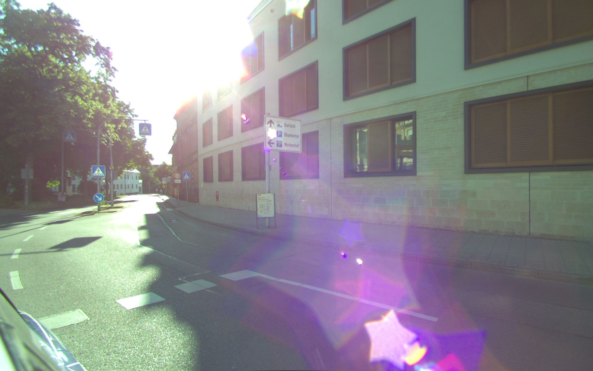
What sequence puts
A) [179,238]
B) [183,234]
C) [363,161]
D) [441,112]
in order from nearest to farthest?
[441,112] → [179,238] → [183,234] → [363,161]

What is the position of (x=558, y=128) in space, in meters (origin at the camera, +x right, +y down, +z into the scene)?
(6.74, -1.37, 7.78)

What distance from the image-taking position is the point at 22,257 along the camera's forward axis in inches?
285

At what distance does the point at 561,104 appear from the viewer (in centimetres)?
772

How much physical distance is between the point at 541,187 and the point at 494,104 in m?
2.48

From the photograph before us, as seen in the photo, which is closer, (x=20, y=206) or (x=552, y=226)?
(x=552, y=226)

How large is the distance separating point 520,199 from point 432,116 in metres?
3.35

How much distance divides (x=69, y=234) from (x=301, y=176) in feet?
31.0

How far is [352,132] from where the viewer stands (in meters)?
12.5

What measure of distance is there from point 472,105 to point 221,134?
58.1ft

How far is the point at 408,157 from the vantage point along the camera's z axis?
15.1 metres

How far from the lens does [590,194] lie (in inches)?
284

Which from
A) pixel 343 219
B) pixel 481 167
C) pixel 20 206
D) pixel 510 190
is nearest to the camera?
pixel 510 190

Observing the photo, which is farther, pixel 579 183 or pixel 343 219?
pixel 343 219

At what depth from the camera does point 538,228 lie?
25.8ft

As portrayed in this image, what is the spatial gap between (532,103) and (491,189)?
2.37 metres

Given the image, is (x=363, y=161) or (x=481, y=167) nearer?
(x=481, y=167)

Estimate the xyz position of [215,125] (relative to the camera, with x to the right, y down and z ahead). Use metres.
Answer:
(-5.98, -4.46, 23.99)

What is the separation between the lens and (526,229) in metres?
8.06

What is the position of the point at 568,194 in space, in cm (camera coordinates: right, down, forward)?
(669, 23, 746)

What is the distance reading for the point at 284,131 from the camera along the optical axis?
1152 cm

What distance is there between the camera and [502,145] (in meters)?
8.56

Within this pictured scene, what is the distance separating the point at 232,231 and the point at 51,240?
5672mm
